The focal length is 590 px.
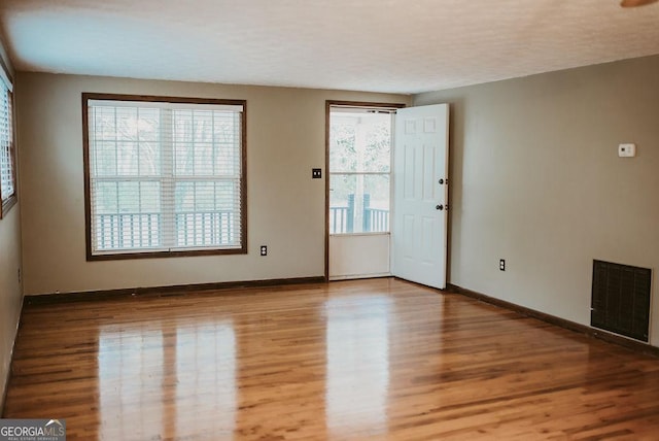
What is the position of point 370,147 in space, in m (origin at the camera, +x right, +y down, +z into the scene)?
(0.49, -0.87, 7.09)

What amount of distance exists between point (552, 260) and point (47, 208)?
4.72 m

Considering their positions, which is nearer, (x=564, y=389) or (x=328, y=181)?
(x=564, y=389)

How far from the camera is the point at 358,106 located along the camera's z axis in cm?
683

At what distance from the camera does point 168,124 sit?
6125 millimetres

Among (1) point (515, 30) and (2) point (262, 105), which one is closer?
(1) point (515, 30)

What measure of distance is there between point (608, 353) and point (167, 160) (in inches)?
175

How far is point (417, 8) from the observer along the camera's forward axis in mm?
3184

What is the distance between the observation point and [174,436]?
9.73 ft

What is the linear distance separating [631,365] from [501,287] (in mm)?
1757

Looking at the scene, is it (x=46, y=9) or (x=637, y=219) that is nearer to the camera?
(x=46, y=9)

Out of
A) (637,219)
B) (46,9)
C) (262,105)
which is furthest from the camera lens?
(262,105)

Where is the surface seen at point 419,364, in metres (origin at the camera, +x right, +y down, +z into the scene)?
(0.62, 0.99, 4.07)

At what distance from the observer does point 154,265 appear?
6.16 m

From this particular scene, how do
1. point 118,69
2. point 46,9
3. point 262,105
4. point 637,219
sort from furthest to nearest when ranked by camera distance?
point 262,105, point 118,69, point 637,219, point 46,9

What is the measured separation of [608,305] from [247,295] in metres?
3.40

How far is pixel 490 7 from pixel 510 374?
7.51ft

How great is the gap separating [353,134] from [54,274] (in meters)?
3.58

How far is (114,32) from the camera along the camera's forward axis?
12.6ft

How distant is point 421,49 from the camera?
4309mm

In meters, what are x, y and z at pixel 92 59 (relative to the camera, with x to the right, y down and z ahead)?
(-1.94, -1.32, 4.86)

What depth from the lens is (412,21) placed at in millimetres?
3453

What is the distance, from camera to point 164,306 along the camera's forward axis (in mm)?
5645
